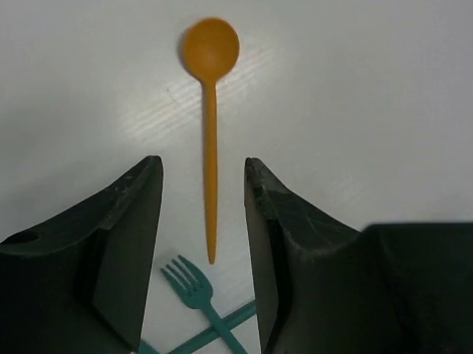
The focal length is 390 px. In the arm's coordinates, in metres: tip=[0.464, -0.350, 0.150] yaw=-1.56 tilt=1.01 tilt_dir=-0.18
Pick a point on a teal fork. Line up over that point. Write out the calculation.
Teal fork: at (194, 287)
Where the gripper would land: (156, 162)
Error right in the image ~ 0.026 m
Error up in the image ~ -0.086 m
Image right, in the arm's axes = (cos(yaw), sin(yaw)) = (cos(-1.56), sin(-1.56)) = (0.011, -1.000)
Image up, in the arm's axes = (-sin(yaw), cos(yaw)) = (1.000, 0.011)
Move = error right * image right + error up * image up = 0.026 * (0.011, -1.000) + (-0.086) * (1.000, 0.011) = (-0.086, -0.027) m
Goal = tip + move = (0.464, -0.350) + (-0.086, -0.027) = (0.378, -0.377) m
Distance to move = sqrt((-0.086)**2 + (-0.027)**2) = 0.090 m
Lined up before the move (within 0.02 m)? 0.090 >= 0.02, so no
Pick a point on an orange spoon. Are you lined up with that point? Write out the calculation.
Orange spoon: at (210, 106)
Where the gripper would land: (156, 162)
Error right in the image ~ 0.036 m
Error up in the image ~ 0.039 m
Image right, in the arm's axes = (cos(yaw), sin(yaw)) = (cos(-1.56), sin(-1.56)) = (0.011, -1.000)
Image up, in the arm's axes = (-sin(yaw), cos(yaw)) = (1.000, 0.011)
Move = error right * image right + error up * image up = 0.036 * (0.011, -1.000) + 0.039 * (1.000, 0.011) = (0.039, -0.036) m
Goal = tip + move = (0.464, -0.350) + (0.039, -0.036) = (0.503, -0.386) m
Distance to move = sqrt(0.039**2 + (-0.036)**2) = 0.053 m
Lined up (within 0.02 m)? 0.053 >= 0.02, so no
